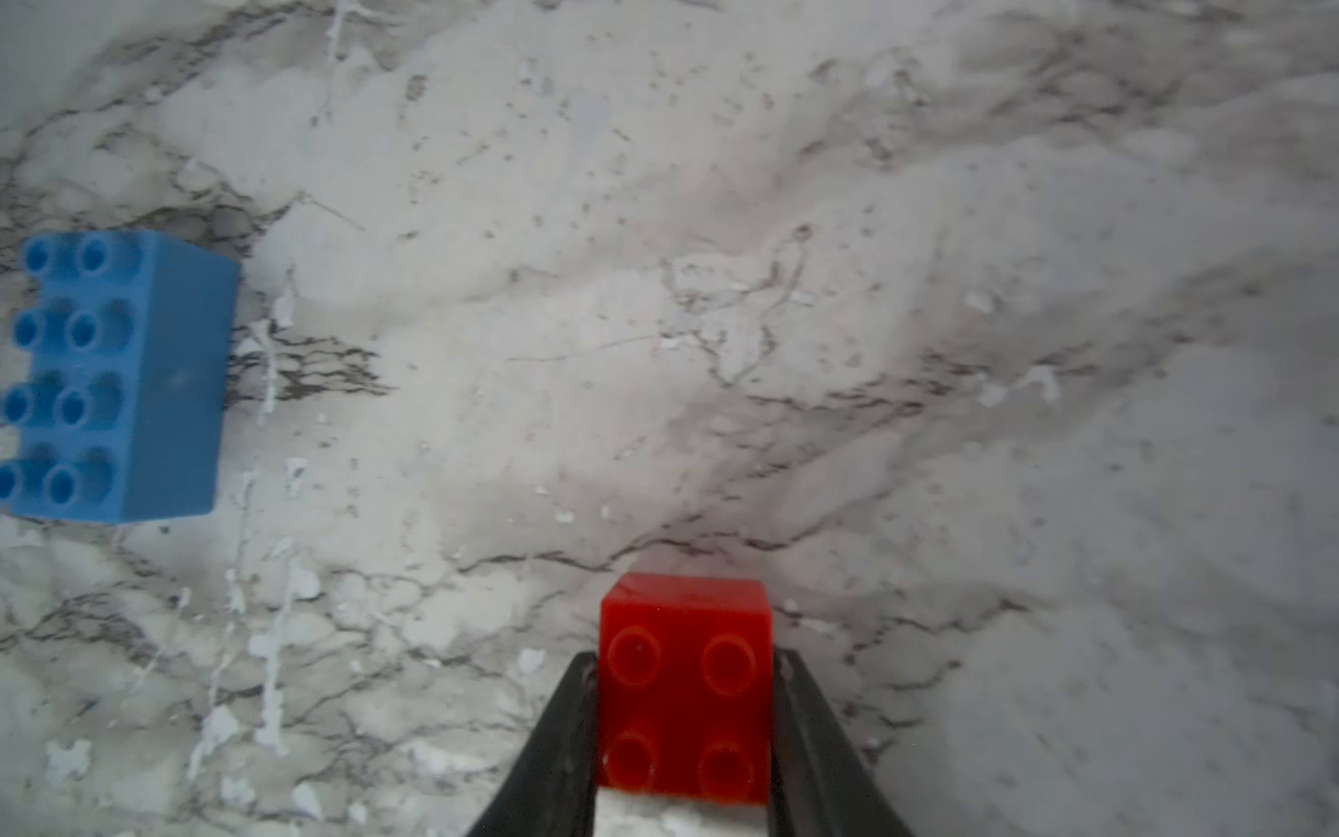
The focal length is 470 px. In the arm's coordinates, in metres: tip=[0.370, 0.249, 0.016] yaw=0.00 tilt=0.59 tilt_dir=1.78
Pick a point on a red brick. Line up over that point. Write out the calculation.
Red brick: pixel (686, 687)
Spot straight below the gripper: (675, 683)
Gap right in the image: about 0.004 m
Gap up in the image: about 0.004 m
Image right, in the arm's axes = (cos(yaw), sin(yaw)) = (cos(0.00), sin(0.00)) = (1.000, 0.000)
Image up, in the arm's axes = (-sin(yaw), cos(yaw)) = (0.000, 1.000)
Move = gap right * image right + gap up * image up = 0.004 * (1.000, 0.000) + 0.004 * (0.000, 1.000) = (0.004, 0.004) m
Target = tip + move = (0.370, 0.249) + (0.004, 0.004) = (0.374, 0.253) m
Distance to move = sqrt(0.004^2 + 0.004^2) = 0.006 m
Lined up before the move (within 0.02 m)? 0.006 < 0.02, so yes
